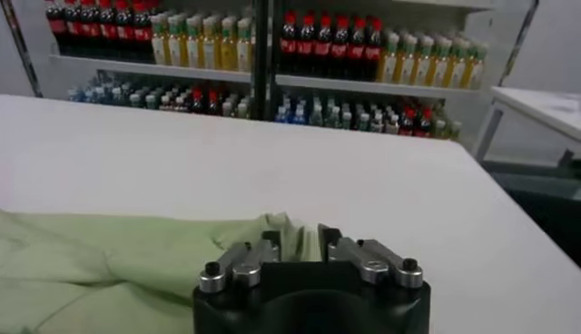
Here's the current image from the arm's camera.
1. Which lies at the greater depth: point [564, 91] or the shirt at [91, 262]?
Point [564, 91].
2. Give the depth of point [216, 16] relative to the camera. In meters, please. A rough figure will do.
Roughly 1.32 meters.
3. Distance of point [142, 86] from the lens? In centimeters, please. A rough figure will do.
Roughly 154 centimeters.
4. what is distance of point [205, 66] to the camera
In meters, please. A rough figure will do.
Roughly 1.34 meters.
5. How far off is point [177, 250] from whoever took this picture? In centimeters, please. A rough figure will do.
Roughly 32 centimeters.
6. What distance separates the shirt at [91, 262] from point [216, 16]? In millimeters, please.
Roughly 1287 millimeters.
